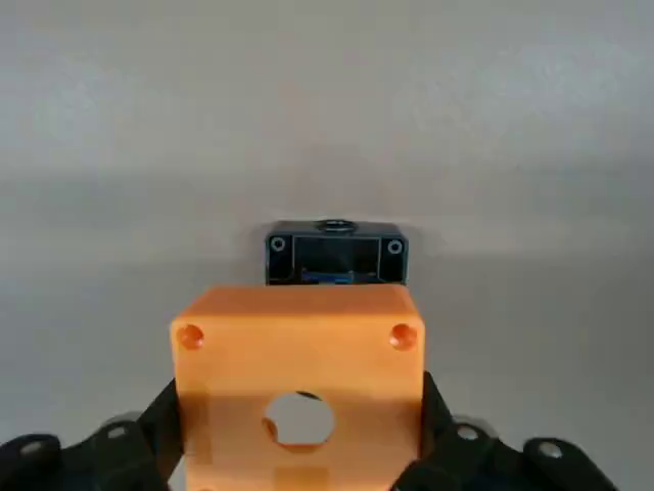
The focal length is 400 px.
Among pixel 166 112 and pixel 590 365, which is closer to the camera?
pixel 166 112

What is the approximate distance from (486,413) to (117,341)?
23.7 cm

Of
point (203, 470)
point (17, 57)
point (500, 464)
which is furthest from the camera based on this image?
point (17, 57)

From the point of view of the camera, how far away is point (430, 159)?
0.698 feet

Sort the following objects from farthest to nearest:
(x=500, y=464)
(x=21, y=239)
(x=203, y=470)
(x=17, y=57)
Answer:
(x=21, y=239) → (x=17, y=57) → (x=203, y=470) → (x=500, y=464)

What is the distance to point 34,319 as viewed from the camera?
23.9 centimetres

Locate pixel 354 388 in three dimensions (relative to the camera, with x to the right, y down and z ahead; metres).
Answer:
(0.008, 0.041, 0.119)

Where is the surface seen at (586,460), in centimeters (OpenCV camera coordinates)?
(5.8, 4.7, 8.9)

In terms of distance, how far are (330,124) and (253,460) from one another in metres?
0.159

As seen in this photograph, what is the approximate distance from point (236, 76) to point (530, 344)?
0.228 m

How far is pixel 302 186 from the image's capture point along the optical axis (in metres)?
0.217

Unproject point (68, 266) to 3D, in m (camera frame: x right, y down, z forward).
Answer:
(-0.152, 0.009, 0.231)

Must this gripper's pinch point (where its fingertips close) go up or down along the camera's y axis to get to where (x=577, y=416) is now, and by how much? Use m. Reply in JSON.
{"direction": "down", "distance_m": 0.056}

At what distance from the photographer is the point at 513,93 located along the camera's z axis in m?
0.204

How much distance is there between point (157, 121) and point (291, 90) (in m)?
0.073

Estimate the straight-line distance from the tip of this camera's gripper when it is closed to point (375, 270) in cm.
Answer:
6.5

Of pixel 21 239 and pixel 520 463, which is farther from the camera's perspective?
pixel 21 239

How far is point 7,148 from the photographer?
21.4cm

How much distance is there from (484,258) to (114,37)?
0.229 m

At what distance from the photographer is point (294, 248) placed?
192 mm

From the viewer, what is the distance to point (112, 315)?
0.238 m

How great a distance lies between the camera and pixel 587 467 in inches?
3.40

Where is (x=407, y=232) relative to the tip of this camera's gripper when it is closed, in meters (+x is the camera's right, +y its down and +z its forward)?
(0.052, -0.061, 0.067)

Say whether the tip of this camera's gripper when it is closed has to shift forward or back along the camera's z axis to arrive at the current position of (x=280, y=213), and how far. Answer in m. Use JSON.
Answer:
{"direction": "forward", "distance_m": 0.065}

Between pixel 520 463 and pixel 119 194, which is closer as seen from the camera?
pixel 520 463

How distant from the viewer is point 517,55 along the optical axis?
19.9cm

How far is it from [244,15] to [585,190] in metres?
0.202
